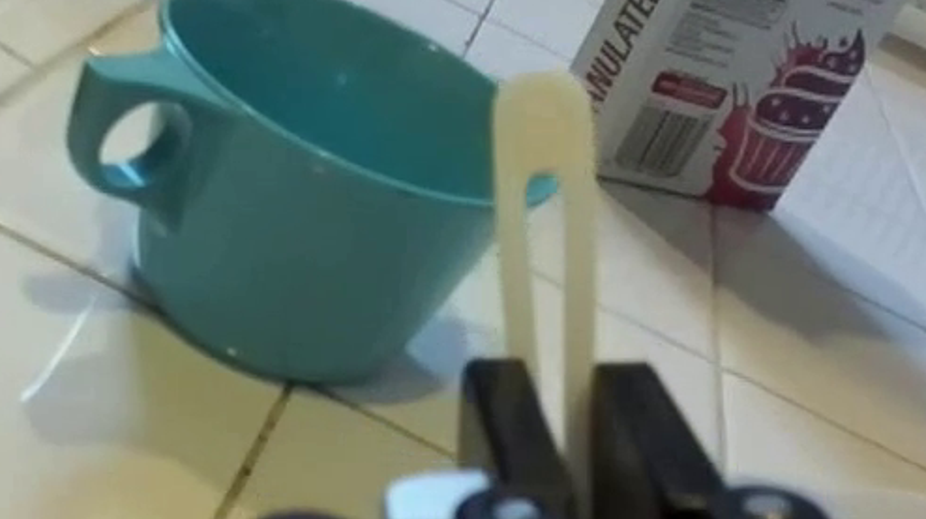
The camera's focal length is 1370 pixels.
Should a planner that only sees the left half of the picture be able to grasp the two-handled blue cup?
Yes.

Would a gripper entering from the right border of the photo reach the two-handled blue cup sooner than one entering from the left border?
No.

